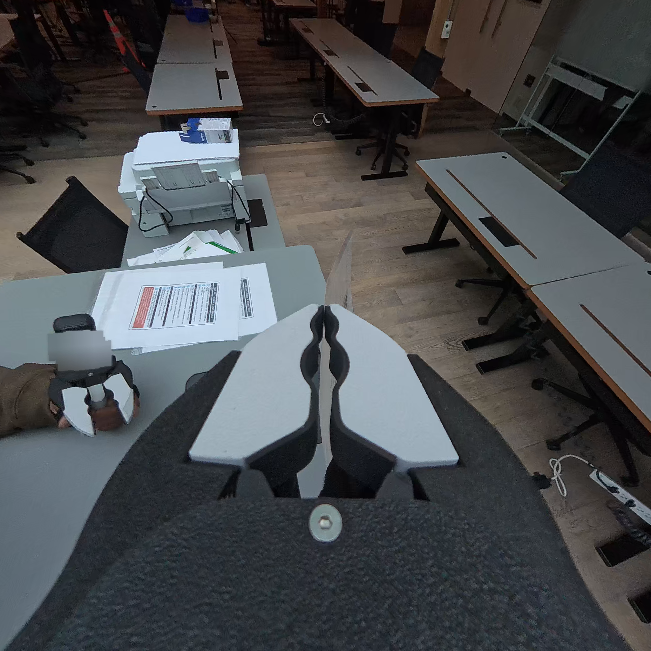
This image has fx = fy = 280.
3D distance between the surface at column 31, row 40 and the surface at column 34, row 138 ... 0.97 metres
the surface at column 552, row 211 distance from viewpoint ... 1.71 metres
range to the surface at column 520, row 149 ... 3.95 metres
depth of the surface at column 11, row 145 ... 3.34 metres
